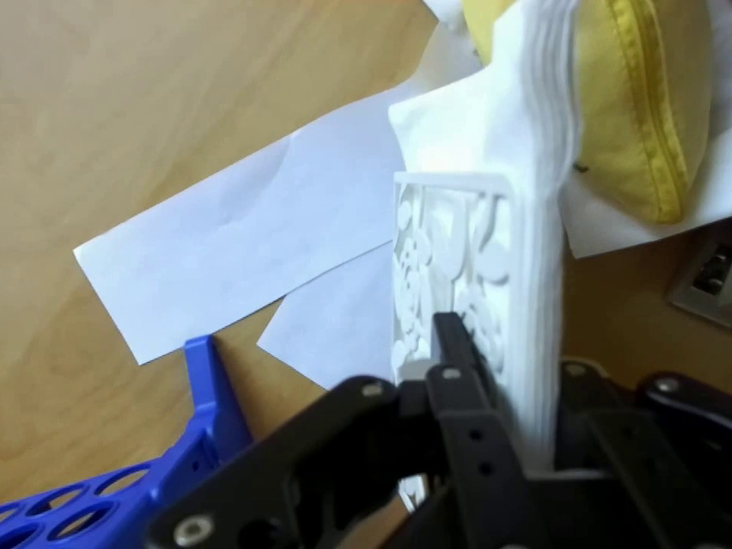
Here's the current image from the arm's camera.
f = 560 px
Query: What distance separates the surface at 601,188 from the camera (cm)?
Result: Approximately 25 cm.
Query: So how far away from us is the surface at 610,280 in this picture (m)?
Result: Roughly 0.28 m.
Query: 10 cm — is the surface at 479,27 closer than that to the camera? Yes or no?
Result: no
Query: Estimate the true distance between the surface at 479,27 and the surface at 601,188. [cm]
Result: Best guess: 9 cm.
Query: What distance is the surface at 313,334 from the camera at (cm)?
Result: It's 30 cm away.
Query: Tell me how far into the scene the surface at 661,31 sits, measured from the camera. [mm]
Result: 206 mm from the camera.
